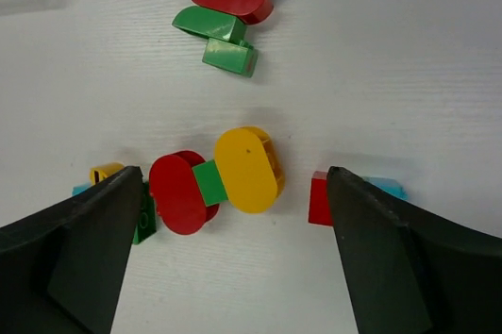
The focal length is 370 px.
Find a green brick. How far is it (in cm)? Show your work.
Position in the image: (209, 181)
Endpoints: (202, 163), (217, 203)
Apparent span = sqrt((217 - 202)**2 + (203 - 163)**2) = 43 px
Physical span ~ 3.1 cm
Depth = focal length * physical span / apparent span = 370 * 3.1 / 43 = 26.7 cm
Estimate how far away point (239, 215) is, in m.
0.300
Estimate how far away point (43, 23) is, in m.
0.346
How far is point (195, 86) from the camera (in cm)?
30.6
